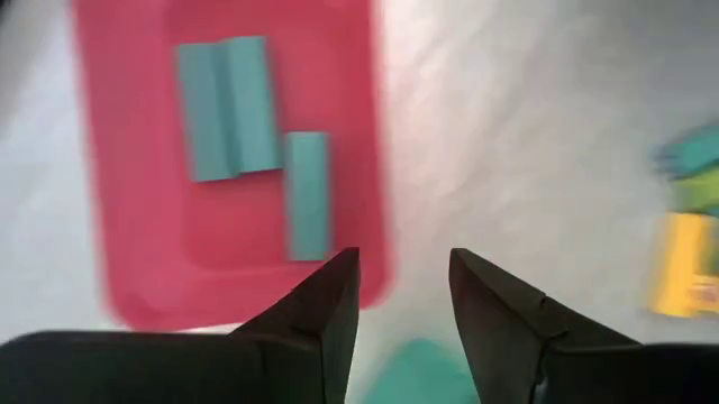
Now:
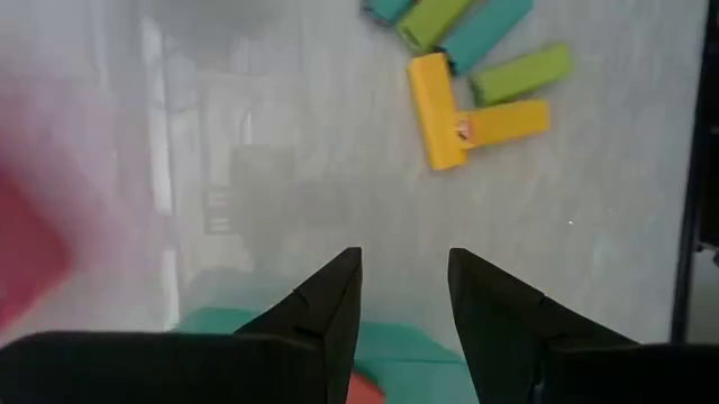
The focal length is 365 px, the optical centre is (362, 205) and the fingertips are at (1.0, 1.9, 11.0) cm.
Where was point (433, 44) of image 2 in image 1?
[706, 206]
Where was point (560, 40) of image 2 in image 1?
out of view
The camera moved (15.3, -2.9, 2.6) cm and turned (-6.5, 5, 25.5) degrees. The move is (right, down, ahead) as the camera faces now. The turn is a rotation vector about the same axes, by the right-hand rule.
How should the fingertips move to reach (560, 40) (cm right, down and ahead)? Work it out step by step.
Same point in image 1: out of view, so can't triangulate
Depth: about 27.4 cm
Right of the camera: about 15.0 cm
Down from the camera: about -12.5 cm
Offset = (right, down, depth) - fingertips = (15.0, -12.5, 27.4) - (1.0, 1.9, 11.0) = (14.0, -14.4, 16.4) cm
Between the fingers? no
